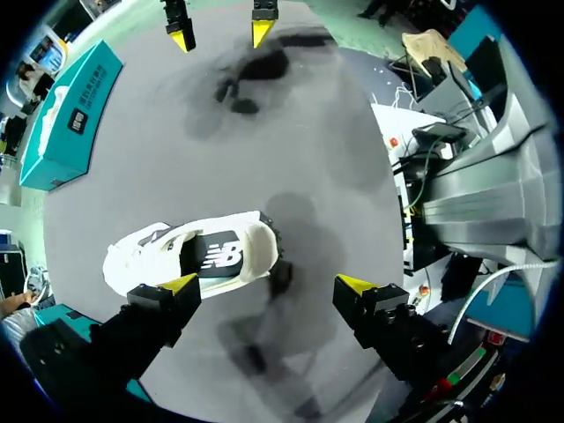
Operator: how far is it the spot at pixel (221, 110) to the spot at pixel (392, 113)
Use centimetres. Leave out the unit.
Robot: 62.6
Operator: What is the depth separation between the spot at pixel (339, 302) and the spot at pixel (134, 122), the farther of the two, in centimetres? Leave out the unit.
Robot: 18.4
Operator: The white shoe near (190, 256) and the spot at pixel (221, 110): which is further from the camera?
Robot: spot at pixel (221, 110)
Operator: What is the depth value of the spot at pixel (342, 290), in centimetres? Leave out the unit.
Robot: 8.4
